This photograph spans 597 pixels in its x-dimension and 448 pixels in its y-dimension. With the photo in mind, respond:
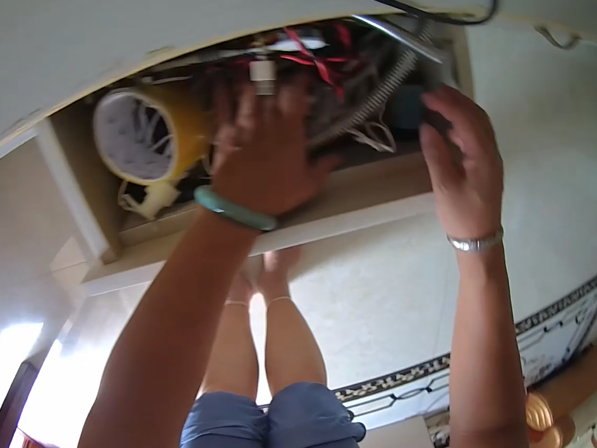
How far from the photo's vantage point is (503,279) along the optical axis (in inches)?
8.91

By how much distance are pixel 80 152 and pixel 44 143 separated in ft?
0.121

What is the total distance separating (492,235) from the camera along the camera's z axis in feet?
0.708

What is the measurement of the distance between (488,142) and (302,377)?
0.512m

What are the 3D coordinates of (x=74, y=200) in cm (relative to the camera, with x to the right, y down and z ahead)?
(-20.1, -2.5, 24.1)

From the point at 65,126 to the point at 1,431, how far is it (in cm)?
114.8

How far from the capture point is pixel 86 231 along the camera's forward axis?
10.13 inches

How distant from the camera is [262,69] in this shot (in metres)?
0.236

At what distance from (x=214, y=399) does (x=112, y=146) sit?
0.405m

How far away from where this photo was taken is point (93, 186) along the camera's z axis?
24.7 centimetres

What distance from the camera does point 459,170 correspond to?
0.223 meters

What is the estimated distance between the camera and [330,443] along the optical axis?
0.404 metres

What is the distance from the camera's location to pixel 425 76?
0.989 feet

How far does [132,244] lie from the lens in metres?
0.292

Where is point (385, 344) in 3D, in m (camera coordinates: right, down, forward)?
(0.296, 0.388, 0.986)

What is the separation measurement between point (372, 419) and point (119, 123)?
148.0 centimetres

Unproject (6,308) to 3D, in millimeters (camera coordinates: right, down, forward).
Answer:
(-1023, 286, 759)
